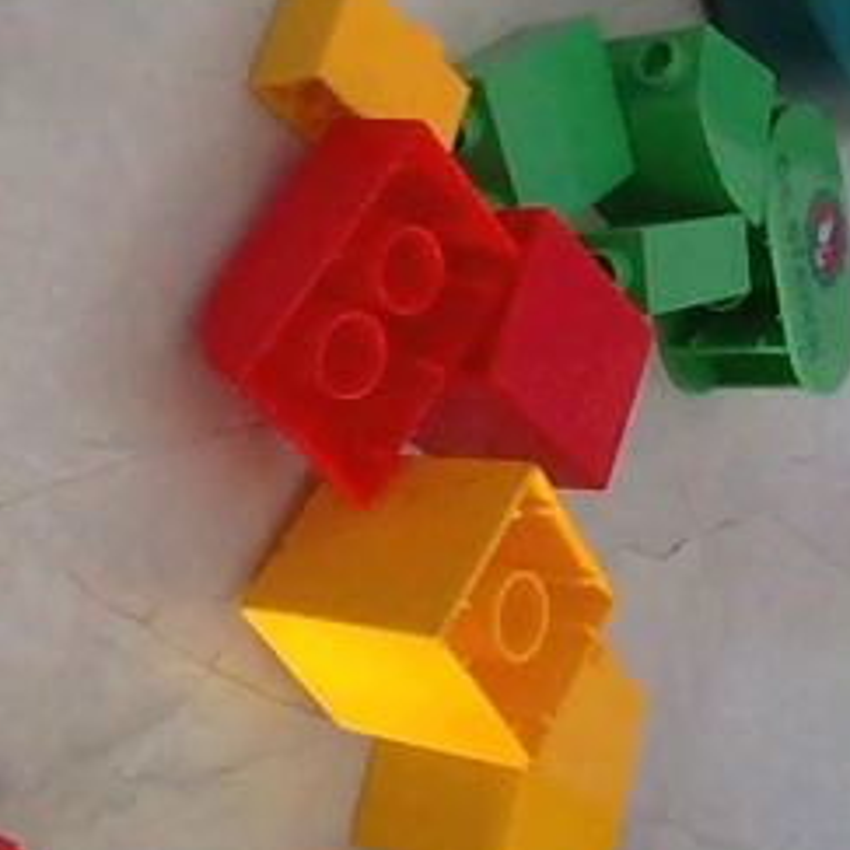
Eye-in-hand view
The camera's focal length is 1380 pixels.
<question>Which way, left or right, should the green lego seen at (690,260) be dragged across the image to reach the red lego seen at (362,285)?</question>
<answer>left</answer>
<question>Hey, can you tell me if the red lego seen at (362,285) is narrower than 0.08 metres? (Y/N)</question>
<answer>Y</answer>
